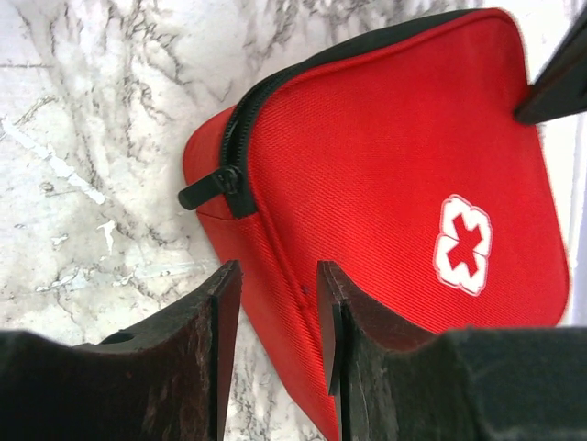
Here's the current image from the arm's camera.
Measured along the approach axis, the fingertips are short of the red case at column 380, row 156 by 7 centimetres.
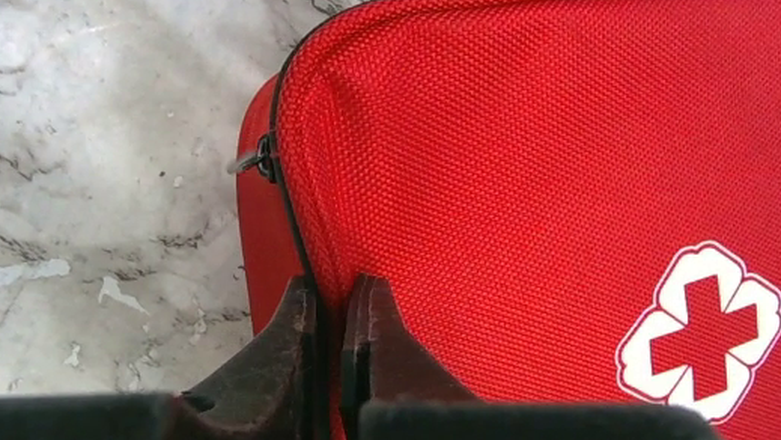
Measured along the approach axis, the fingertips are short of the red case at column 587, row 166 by 3 centimetres.
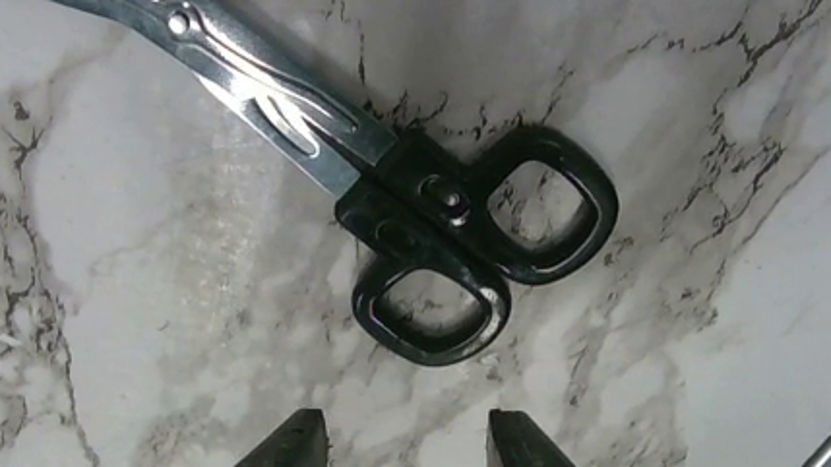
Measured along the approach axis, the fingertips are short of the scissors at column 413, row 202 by 4 centimetres.
